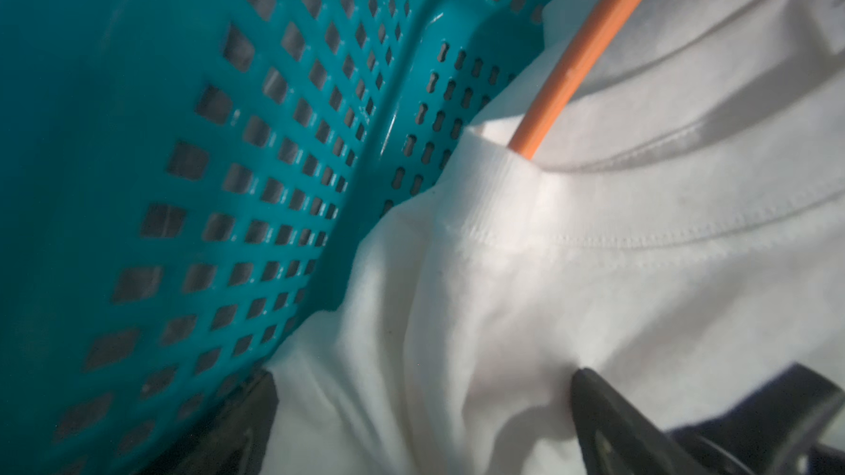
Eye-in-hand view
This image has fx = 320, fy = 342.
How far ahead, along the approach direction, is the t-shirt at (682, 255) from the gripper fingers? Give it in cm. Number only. 0.7
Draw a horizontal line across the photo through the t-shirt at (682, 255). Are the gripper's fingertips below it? yes
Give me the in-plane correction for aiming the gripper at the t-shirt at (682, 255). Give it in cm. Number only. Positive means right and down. 6.7, -3.9
